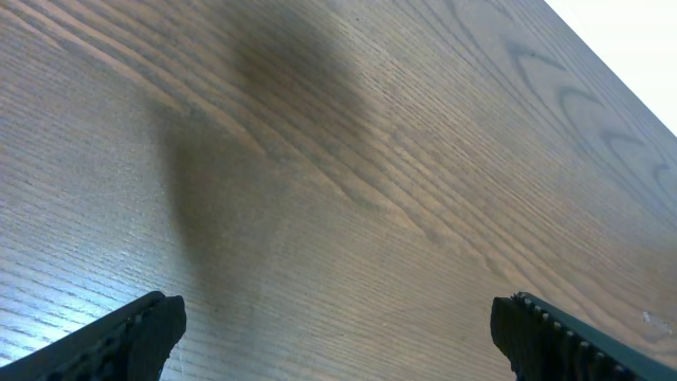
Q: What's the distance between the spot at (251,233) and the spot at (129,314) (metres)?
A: 0.170 m
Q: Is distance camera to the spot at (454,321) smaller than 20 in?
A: Yes
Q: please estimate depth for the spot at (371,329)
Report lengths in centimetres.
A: 28.3 cm
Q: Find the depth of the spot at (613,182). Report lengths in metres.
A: 0.464 m
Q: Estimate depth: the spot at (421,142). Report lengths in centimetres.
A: 32.3 cm
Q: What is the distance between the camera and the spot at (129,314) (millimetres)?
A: 78 mm
